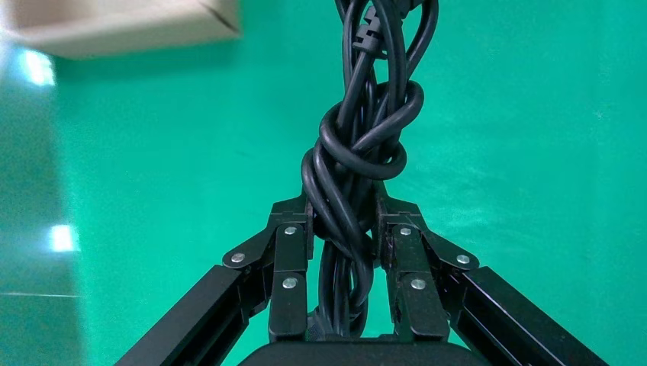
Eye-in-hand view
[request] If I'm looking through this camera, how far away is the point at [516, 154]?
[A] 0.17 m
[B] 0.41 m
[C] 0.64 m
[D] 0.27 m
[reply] D
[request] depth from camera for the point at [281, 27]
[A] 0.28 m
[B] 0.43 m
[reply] A
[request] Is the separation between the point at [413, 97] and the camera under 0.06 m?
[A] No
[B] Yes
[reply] A
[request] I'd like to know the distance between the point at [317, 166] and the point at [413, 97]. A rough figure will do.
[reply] 0.05 m
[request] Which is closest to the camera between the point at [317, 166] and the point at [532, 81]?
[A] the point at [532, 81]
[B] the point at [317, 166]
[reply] B
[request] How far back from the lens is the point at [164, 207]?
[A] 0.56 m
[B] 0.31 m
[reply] B
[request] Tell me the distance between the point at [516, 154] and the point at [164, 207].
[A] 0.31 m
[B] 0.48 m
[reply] A
